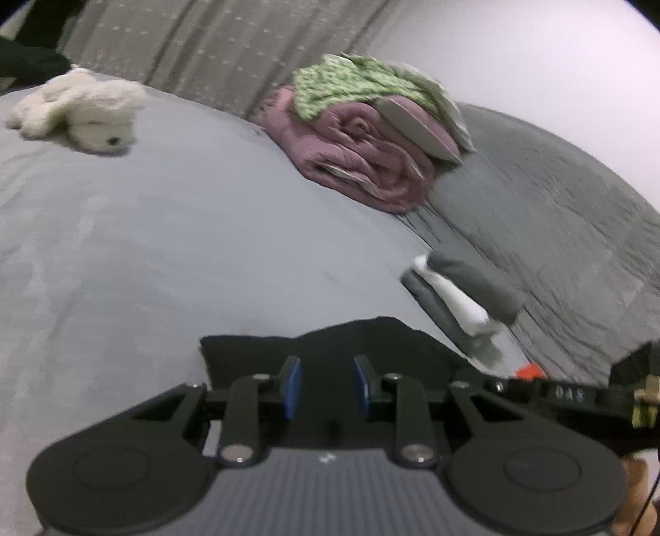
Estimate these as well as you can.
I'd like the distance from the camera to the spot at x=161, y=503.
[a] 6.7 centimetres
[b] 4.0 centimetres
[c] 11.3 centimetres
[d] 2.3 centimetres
[b]
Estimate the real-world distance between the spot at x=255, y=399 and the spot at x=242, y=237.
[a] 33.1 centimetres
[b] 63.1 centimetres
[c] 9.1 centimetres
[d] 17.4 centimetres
[a]
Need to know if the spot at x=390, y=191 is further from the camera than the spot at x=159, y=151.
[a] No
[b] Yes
[b]
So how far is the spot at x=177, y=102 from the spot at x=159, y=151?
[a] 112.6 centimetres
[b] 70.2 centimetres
[b]
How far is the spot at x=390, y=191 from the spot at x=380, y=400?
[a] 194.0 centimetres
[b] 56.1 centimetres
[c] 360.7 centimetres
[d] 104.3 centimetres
[d]
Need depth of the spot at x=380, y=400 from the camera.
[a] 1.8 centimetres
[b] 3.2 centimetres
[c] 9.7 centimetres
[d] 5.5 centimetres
[c]
